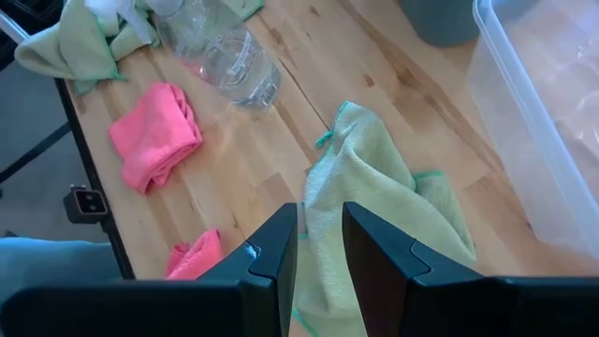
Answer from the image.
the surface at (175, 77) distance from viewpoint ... 511 millimetres.
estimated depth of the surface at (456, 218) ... 340 millimetres.
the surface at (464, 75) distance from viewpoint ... 380 millimetres.
